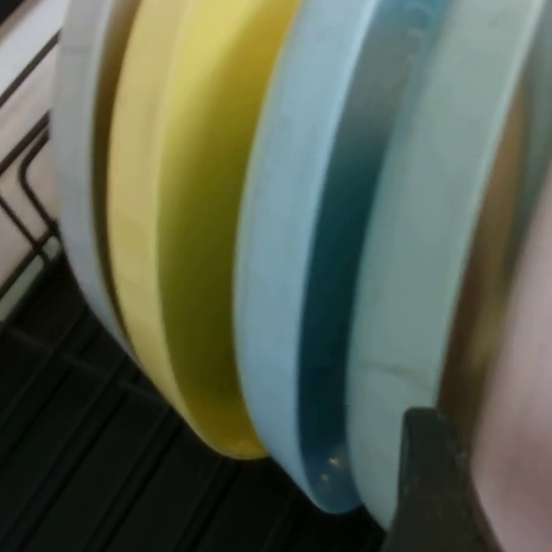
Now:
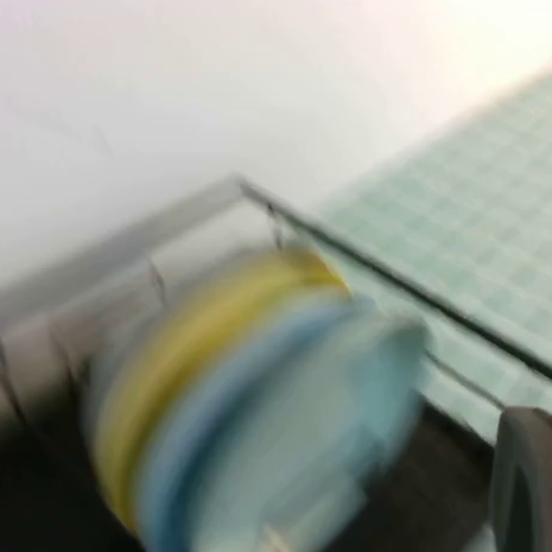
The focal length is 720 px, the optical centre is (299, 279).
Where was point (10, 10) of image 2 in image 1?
out of view
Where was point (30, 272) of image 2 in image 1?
out of view
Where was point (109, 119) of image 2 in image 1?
out of view
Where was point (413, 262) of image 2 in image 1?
out of view
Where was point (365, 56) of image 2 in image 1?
out of view
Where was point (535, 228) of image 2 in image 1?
out of view
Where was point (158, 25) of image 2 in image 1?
out of view
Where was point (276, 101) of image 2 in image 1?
out of view
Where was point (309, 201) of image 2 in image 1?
out of view
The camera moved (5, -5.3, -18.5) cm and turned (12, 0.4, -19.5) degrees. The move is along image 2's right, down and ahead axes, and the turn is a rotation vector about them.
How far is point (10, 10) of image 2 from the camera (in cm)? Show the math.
Same point in image 1: out of view, so can't triangulate
Depth by eye ≈ 38.5 cm
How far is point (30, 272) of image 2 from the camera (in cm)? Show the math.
Same point in image 1: out of view, so can't triangulate
Depth by eye ≈ 47.5 cm
